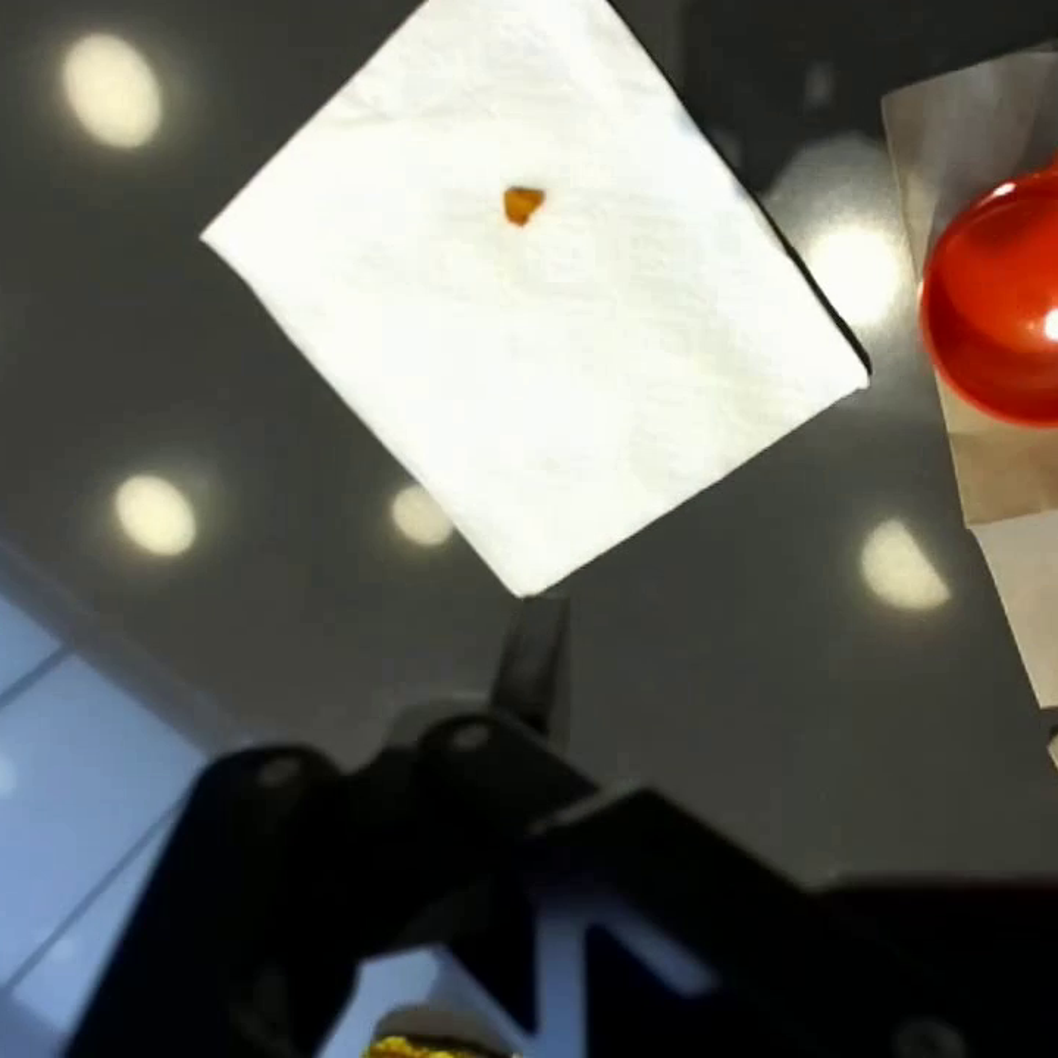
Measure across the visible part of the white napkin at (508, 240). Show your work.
True size ≈ 16.0 cm
Endpoints: (361, 70), (716, 480)
Size in the image = √((716 - 361)² + (480 - 70)²) = 542 px
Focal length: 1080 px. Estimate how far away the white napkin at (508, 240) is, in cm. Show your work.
Distance from the camera = focal length × true size / size in the image = 1080 × 16.0 / 542 = 31.9 cm
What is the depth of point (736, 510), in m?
0.35
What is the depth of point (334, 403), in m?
0.37
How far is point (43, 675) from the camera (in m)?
0.46
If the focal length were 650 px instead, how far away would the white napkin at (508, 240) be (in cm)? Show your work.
Distance from the camera = focal length × true size / size in the image = 650 × 16.0 / 542 = 19.2 cm
